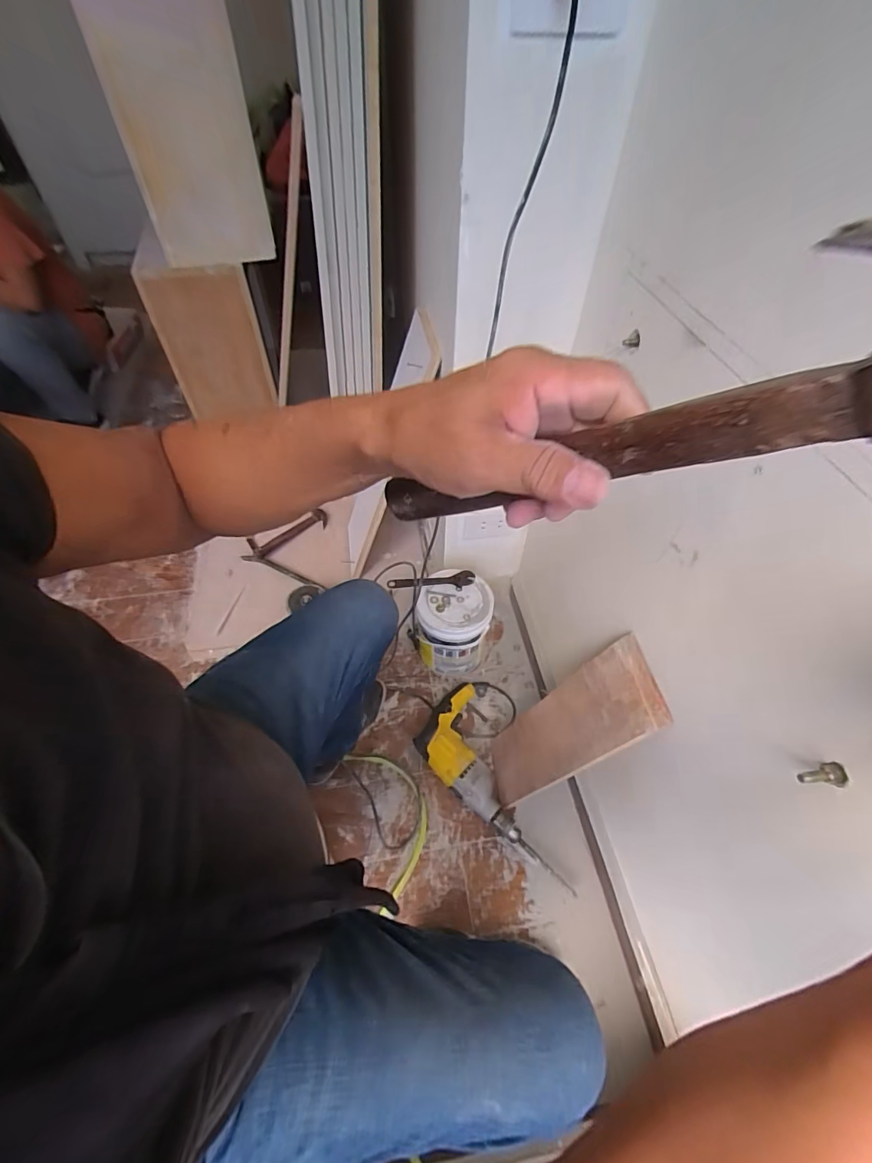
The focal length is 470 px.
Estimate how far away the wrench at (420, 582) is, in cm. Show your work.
Edges: (389, 589), (475, 578)
True span across the view ≈ 19.4 cm
Span in the image = sqrt((475 - 389)^2 + (589 - 578)^2) = 87 px
Distance = focal length * true span / span in the image = 470 * 19.4 / 87 = 104.8 cm
